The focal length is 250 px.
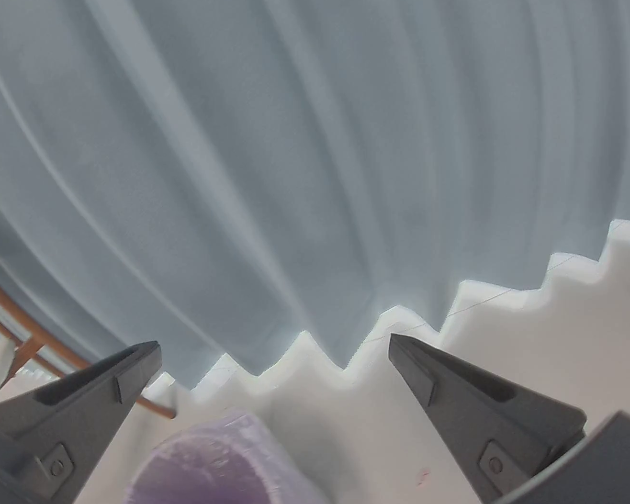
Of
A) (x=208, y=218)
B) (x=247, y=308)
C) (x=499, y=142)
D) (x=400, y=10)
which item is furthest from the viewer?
(x=247, y=308)

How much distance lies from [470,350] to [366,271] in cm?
26.9

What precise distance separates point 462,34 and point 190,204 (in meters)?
0.425

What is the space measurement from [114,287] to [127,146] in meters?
0.289

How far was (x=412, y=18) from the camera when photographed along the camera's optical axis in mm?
192

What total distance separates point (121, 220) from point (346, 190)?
330 mm

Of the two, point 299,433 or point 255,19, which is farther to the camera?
point 299,433

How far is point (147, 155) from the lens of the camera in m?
0.282

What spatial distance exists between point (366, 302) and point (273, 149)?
33.2cm

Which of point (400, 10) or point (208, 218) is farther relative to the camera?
point (208, 218)

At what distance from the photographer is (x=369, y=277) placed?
0.464 m

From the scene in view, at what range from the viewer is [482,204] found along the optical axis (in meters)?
0.337

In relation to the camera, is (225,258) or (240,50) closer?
(240,50)

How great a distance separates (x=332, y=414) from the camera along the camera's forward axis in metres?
0.447

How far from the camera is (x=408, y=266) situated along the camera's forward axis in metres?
0.428

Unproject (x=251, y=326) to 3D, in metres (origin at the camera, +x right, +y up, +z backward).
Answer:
(-0.125, -0.152, -0.481)

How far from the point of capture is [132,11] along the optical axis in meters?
0.116

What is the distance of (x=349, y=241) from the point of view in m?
0.399

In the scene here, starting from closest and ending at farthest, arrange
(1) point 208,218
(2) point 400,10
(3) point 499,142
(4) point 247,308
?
(2) point 400,10 → (3) point 499,142 → (1) point 208,218 → (4) point 247,308

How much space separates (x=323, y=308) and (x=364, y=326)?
144 mm

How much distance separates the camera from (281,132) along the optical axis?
0.922ft

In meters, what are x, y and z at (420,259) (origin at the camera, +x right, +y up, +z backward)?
(0.179, -0.014, -0.412)

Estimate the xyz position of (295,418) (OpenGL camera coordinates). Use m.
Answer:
(-0.030, -0.343, -0.462)
